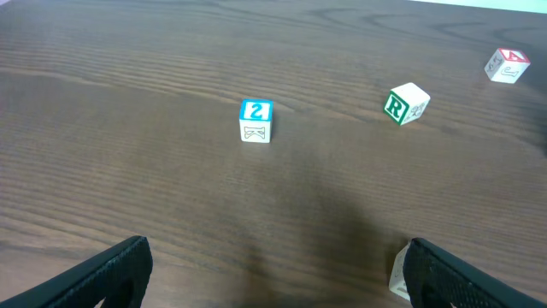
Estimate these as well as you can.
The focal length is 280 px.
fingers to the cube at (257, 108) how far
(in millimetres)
187 millimetres, roughly.
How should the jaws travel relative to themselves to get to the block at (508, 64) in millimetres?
285 millimetres right, 23 millimetres up and 281 millimetres forward, relative to the hand.
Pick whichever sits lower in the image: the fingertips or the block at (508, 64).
In the image, the fingertips appear lower than the block at (508, 64).
